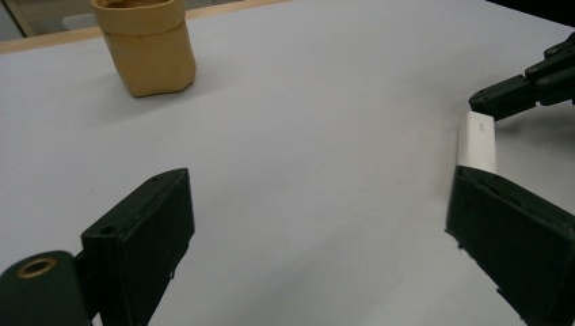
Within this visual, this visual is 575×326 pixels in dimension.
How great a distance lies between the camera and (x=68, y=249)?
0.537ft

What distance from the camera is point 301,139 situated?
0.23 meters

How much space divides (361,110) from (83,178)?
0.22m

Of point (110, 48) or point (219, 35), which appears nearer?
point (110, 48)

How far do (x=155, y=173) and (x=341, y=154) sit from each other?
0.14 m

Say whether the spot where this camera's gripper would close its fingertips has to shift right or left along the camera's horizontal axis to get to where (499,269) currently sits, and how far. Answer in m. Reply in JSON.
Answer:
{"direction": "right", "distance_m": 0.044}

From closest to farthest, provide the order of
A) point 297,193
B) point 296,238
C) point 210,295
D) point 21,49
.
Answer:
point 210,295, point 296,238, point 297,193, point 21,49

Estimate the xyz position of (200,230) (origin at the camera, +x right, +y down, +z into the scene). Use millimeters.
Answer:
(-52, 40, 175)

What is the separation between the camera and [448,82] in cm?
30.4

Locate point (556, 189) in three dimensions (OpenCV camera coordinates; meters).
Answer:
(0.189, 0.018, 0.206)

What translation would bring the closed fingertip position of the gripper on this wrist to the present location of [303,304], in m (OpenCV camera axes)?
(-0.002, 0.064, 0.034)

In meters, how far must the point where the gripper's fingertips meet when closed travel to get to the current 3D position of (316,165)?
0.10

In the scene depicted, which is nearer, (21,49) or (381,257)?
(381,257)

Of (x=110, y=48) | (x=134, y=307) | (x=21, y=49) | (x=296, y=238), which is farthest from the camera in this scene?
(x=21, y=49)

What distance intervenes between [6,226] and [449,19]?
538 millimetres

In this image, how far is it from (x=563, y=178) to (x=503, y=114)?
0.06 meters

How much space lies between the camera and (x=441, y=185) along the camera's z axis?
20.5 cm

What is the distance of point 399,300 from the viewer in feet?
0.49

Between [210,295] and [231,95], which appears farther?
[231,95]

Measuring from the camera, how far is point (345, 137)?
237 millimetres

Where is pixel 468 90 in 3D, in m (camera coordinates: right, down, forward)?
(0.182, -0.073, 0.294)

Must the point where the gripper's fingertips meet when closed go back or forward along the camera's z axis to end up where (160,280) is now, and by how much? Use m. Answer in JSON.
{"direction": "back", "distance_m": 0.040}

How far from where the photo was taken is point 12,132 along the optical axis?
9.04 inches

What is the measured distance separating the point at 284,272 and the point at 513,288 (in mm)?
109

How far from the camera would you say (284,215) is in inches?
7.24

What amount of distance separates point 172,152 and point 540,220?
0.21 meters

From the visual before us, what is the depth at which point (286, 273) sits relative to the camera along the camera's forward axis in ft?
0.52
